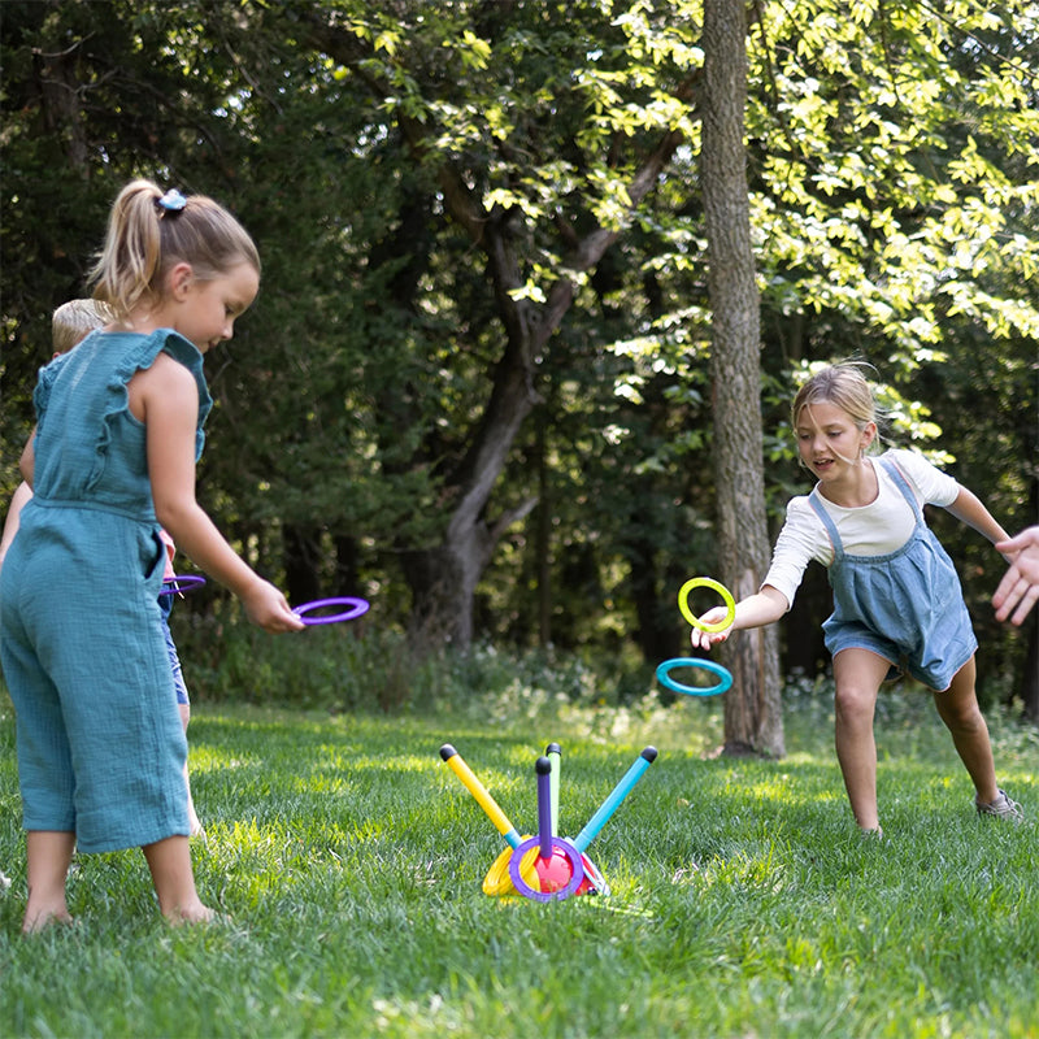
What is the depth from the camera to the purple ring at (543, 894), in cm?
304.5
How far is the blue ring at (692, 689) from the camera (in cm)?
353.9
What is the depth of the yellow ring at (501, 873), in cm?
310.5
